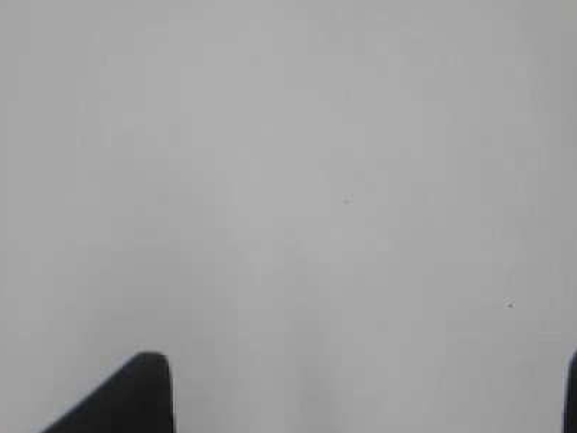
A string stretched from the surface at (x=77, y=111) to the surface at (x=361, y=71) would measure 0.21 metres.
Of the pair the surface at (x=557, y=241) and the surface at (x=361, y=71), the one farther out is the surface at (x=361, y=71).
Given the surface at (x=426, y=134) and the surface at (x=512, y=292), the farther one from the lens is the surface at (x=426, y=134).
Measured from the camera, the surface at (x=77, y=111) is 0.53 metres away.
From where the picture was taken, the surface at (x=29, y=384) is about 0.39 metres away.
